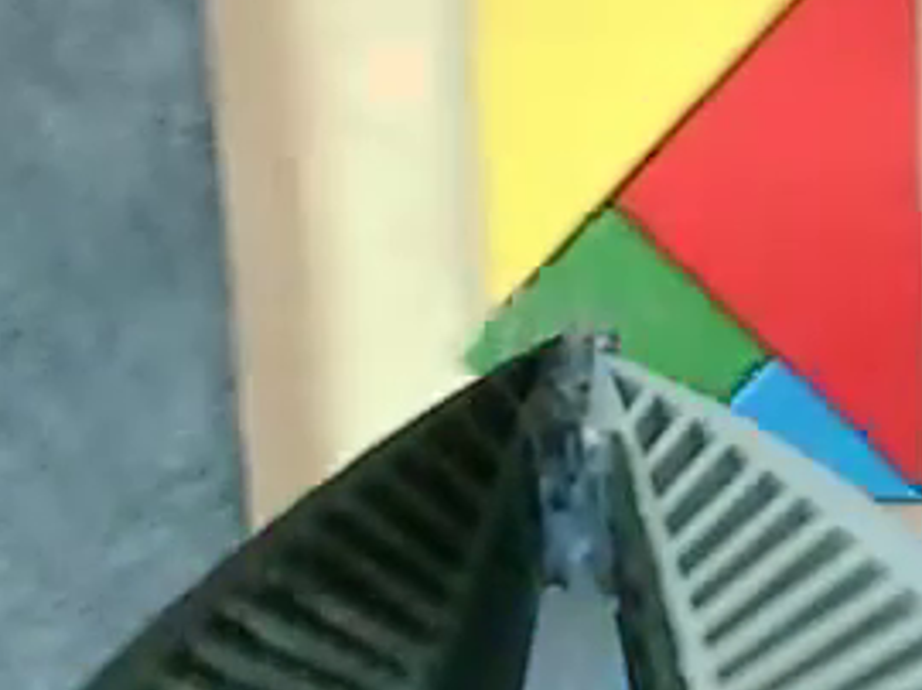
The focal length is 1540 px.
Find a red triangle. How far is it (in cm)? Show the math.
Location: (780, 192)
Edge pixels: (623, 196), (916, 187)
Apparent size = sqrt((916 - 623)^2 + (196 - 187)^2) = 293 px
Actual size ≈ 4.7 cm
Depth = focal length * actual size / apparent size = 1540 * 4.7 / 293 = 24.7 cm
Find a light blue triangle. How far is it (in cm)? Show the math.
Location: (780, 387)
Edge pixels: (749, 379), (920, 493)
Apparent size = sqrt((920 - 749)^2 + (493 - 379)^2) = 206 px
Actual size ≈ 3.4 cm
Depth = focal length * actual size / apparent size = 1540 * 3.4 / 206 = 25.4 cm
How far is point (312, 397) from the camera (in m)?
0.259
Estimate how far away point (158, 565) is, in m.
0.264
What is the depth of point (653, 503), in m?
0.109
